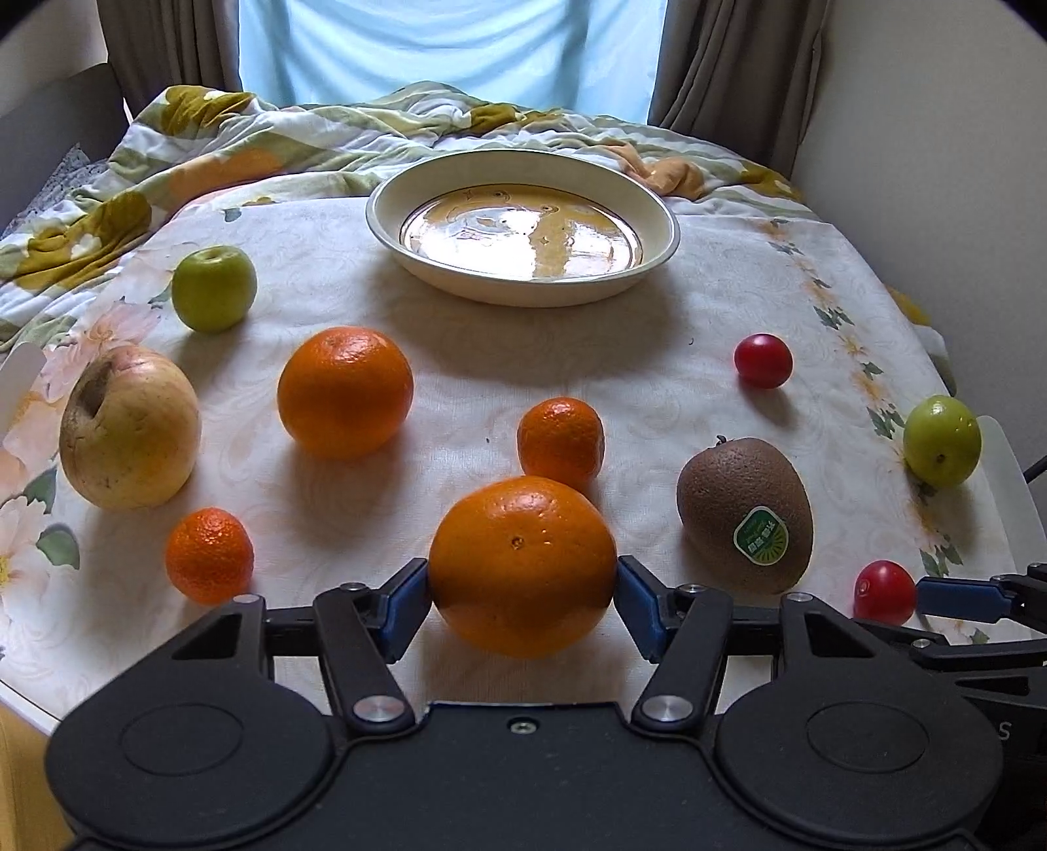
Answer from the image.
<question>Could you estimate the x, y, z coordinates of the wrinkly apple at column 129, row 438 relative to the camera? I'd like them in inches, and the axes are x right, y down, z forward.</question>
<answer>[-5.8, -0.3, 5.4]</answer>
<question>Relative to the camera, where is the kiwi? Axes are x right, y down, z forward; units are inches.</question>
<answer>[3.0, 0.7, 6.3]</answer>
